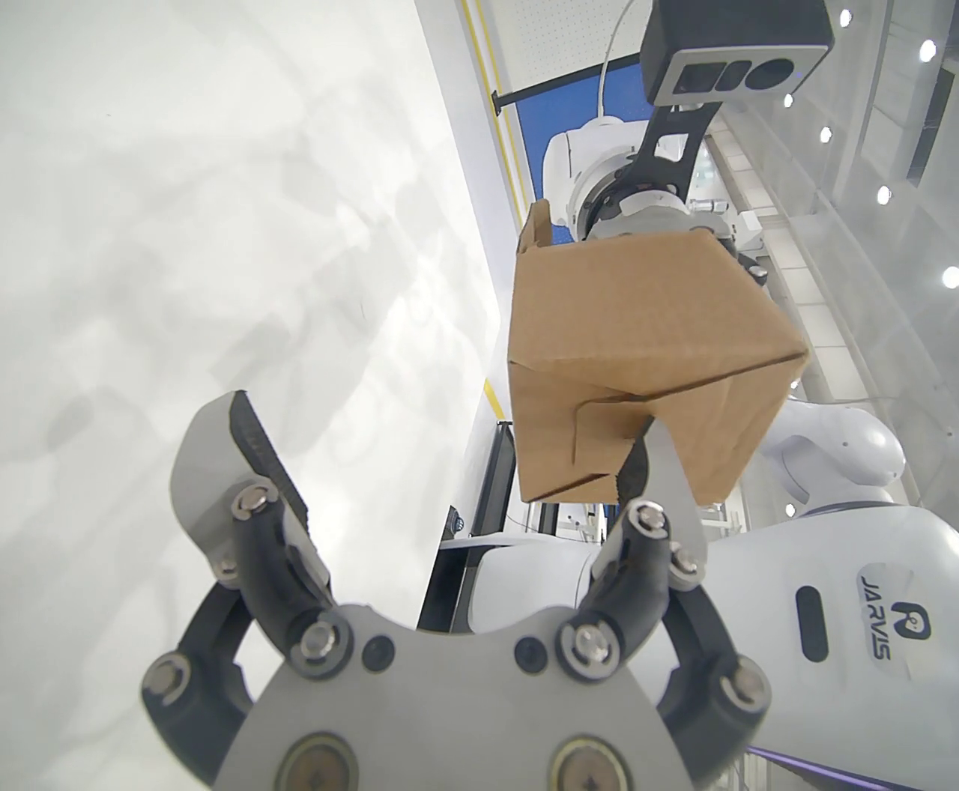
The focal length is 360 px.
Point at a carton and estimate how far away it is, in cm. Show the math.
Location: (644, 322)
Endpoints: (508, 349), (799, 375)
Span in the image = √((799 - 508)² + (375 - 349)²) = 292 px
True span ≈ 7.9 cm
Distance = focal length × true span / span in the image = 360 × 7.9 / 292 = 9.7 cm
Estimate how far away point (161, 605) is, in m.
0.17
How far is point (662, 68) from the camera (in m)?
0.13
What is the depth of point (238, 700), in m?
0.06
